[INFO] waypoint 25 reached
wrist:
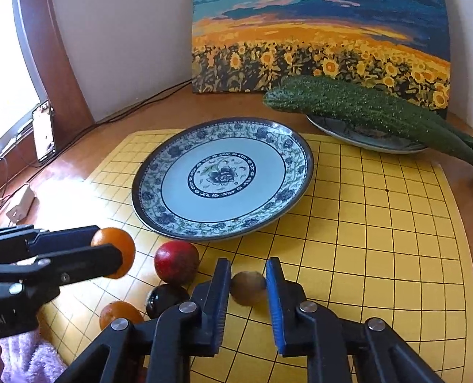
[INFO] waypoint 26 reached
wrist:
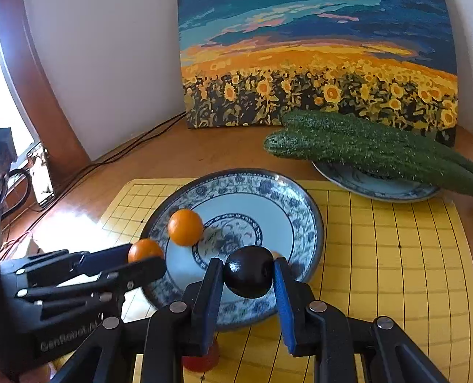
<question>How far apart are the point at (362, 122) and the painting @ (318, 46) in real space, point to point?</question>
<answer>~6.2 inches</answer>
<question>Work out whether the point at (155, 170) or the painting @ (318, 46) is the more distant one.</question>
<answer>It's the point at (155, 170).</answer>
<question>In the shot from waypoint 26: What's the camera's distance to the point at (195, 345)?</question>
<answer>Roughly 2.4 inches from the viewpoint.</answer>
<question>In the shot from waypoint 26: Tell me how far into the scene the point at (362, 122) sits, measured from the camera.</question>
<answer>Depth: 8.4 inches.</answer>
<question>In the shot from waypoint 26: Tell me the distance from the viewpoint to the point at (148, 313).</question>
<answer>6.7 inches from the camera.</answer>
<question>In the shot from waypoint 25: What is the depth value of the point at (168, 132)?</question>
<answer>The point at (168, 132) sits about 12.6 inches away.</answer>
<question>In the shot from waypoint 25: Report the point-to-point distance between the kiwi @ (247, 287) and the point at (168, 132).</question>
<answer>Best guess: 10.7 inches.</answer>
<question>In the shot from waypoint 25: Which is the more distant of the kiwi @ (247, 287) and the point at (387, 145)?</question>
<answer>My answer is the point at (387, 145).</answer>
